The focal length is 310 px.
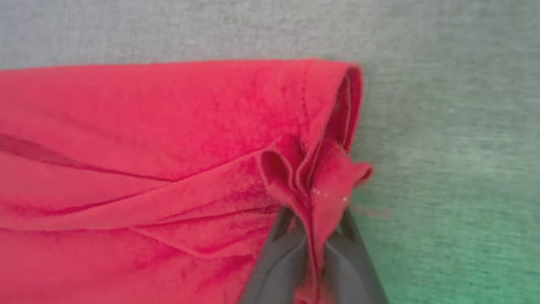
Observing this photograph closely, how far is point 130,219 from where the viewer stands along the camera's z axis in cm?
12.1

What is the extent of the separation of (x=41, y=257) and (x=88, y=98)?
0.237 feet

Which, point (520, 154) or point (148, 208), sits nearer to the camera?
point (520, 154)

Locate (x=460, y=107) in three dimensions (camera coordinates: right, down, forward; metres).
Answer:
(0.056, -0.013, 0.086)

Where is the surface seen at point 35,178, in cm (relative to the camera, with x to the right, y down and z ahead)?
(-9.9, 1.1, 14.3)

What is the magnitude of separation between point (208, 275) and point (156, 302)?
2.5cm

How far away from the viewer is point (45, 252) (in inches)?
5.65

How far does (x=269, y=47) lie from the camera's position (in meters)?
0.112

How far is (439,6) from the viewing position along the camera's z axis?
0.091m

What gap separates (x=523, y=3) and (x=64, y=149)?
0.574ft

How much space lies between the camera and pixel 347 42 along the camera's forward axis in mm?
101

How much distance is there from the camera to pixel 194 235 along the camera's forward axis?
0.114 metres

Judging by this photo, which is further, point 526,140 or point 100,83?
point 100,83

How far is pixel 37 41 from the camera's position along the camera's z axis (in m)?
0.162

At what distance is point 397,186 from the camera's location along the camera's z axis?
0.298 feet

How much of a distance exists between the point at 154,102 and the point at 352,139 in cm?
7.4

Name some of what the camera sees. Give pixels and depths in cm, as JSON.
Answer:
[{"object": "red basketball jersey", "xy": [95, 164], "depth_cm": 13.2}]
